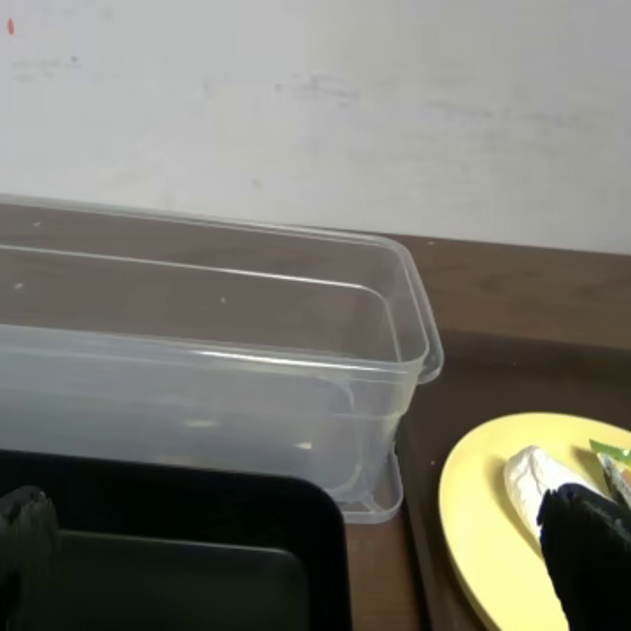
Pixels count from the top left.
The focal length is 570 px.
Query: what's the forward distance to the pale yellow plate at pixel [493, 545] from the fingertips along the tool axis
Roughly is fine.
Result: 5 inches
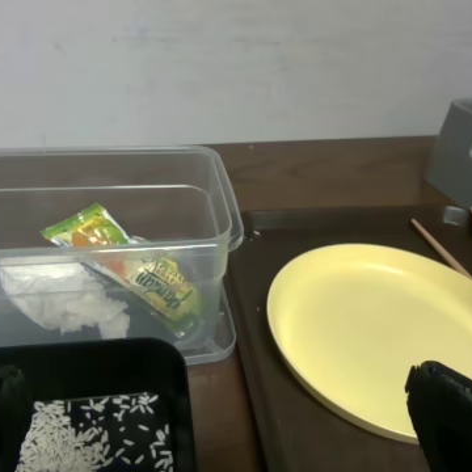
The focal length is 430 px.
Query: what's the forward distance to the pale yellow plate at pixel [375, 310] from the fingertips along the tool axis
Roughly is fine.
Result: 8 inches
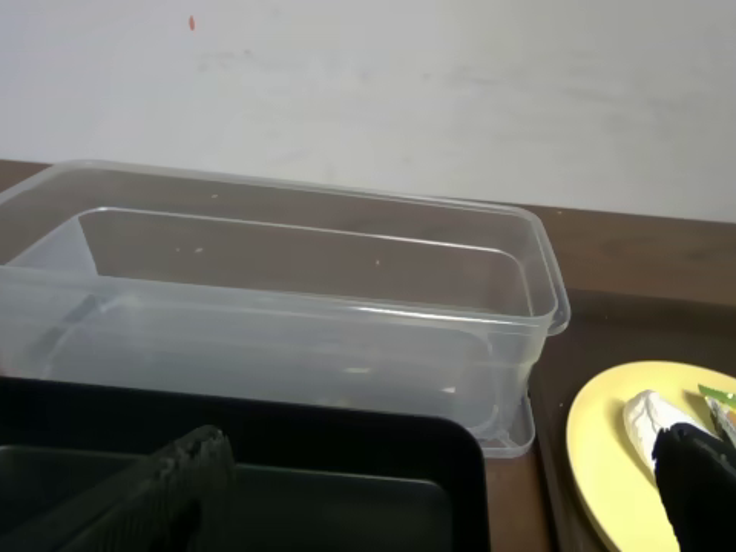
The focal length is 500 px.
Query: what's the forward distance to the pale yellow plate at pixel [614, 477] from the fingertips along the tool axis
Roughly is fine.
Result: 5 inches
